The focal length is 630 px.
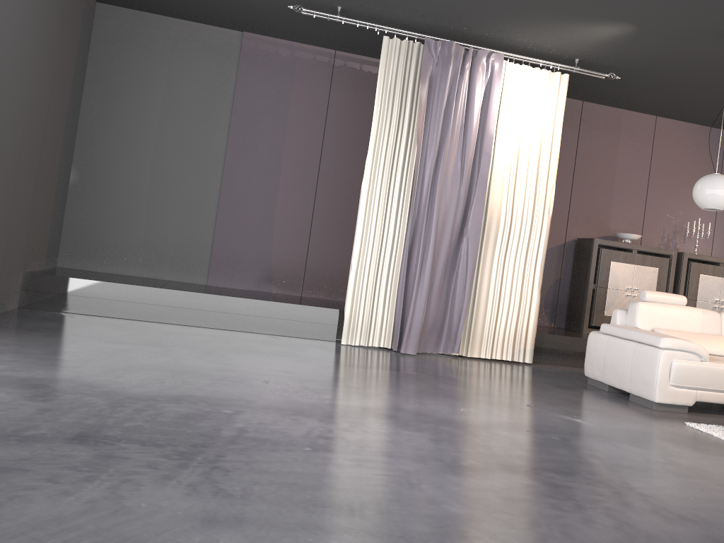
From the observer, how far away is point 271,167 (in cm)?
667

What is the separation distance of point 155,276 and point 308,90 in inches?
99.6

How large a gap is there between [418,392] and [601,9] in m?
3.33

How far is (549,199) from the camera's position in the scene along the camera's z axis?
6077 mm

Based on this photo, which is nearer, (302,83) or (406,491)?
(406,491)

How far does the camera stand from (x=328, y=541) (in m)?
1.74

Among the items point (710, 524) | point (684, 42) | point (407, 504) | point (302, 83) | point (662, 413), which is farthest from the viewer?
point (302, 83)

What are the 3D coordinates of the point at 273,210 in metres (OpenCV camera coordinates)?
(-0.94, -0.32, 6.68)

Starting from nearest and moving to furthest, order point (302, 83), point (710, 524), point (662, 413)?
point (710, 524), point (662, 413), point (302, 83)

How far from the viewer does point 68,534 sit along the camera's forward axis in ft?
5.19

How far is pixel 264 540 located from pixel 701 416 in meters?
3.90

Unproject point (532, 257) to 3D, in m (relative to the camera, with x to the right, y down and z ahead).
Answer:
(1.64, 0.17, 6.03)

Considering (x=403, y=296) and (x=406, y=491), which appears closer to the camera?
(x=406, y=491)

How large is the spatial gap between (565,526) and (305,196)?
504cm

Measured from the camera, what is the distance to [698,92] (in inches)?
260

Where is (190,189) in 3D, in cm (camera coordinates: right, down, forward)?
(-179, -53, 652)

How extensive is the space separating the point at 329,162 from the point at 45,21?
9.75 feet

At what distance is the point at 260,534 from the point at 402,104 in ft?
15.0

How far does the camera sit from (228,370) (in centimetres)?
386

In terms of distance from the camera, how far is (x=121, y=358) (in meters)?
3.77

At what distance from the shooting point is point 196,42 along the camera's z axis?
6.53 metres

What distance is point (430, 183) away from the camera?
5.65 metres

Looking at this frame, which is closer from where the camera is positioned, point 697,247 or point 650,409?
point 650,409
